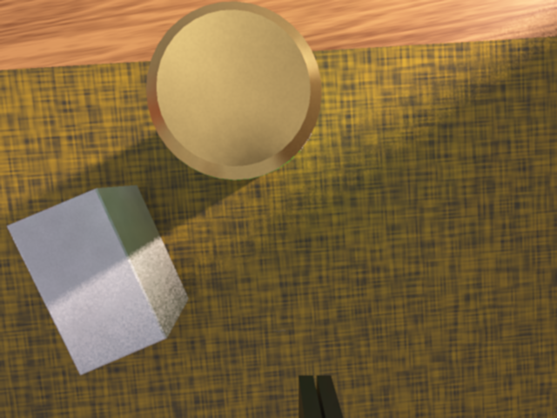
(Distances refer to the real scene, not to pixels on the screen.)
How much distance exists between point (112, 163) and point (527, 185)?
0.266 metres

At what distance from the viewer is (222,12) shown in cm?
11.7

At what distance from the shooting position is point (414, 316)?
0.268m

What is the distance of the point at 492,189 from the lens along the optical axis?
0.263m

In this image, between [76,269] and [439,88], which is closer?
[76,269]

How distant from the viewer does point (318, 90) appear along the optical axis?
4.83 inches

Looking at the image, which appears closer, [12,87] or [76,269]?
[76,269]

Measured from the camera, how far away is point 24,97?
243mm

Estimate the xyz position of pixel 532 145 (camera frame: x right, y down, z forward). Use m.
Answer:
(0.165, -0.041, 0.263)

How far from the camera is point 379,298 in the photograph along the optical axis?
26.5 centimetres

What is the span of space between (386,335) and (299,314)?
60 mm

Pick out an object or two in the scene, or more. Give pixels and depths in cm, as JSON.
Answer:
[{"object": "can", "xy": [233, 91], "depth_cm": 11.9}, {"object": "box", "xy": [102, 273], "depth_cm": 19.0}]

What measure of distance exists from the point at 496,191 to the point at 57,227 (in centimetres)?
25.7

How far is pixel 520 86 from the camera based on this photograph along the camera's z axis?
10.19 inches

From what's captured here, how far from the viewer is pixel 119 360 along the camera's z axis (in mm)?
259

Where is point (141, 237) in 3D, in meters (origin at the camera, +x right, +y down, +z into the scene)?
(-0.074, 0.015, 0.219)

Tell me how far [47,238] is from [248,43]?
0.135m
